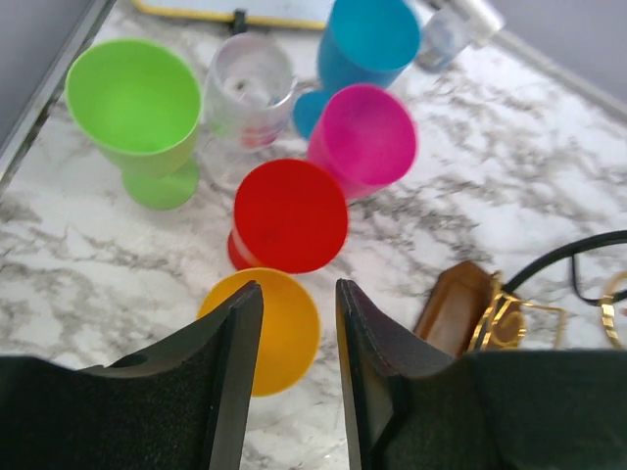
I need the approach-axis distance from the fingertips to the whiteboard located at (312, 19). Round it.
41 centimetres.
